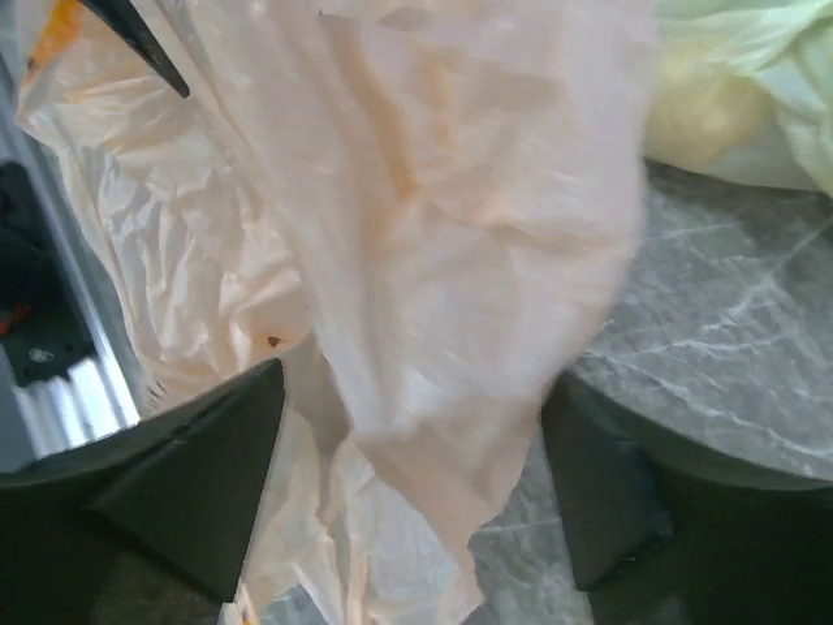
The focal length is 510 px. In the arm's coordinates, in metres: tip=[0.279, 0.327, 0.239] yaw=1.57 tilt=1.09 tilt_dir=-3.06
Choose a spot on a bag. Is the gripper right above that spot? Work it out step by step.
Bag: at (385, 198)
Spot straight below the gripper: (408, 373)
Gap right in the picture ≈ 0.004 m
Gap up in the picture ≈ 0.033 m
Picture right, in the arm's axes = (cos(yaw), sin(yaw)) = (cos(1.57), sin(1.57)) = (0.001, 1.000)
Picture up, in the arm's axes = (-sin(yaw), cos(yaw)) = (-1.000, 0.001)
Move = gap right × picture right + gap up × picture up = 0.004 × (0.001, 1.000) + 0.033 × (-1.000, 0.001) = (-0.033, 0.004) m
Target = tip + move = (0.279, 0.327) + (-0.033, 0.004) = (0.246, 0.331) m
Distance to move = √((-0.033)² + 0.004²) = 0.033 m
Lined up (within 0.02 m)? 0.033 ≥ 0.02, so no
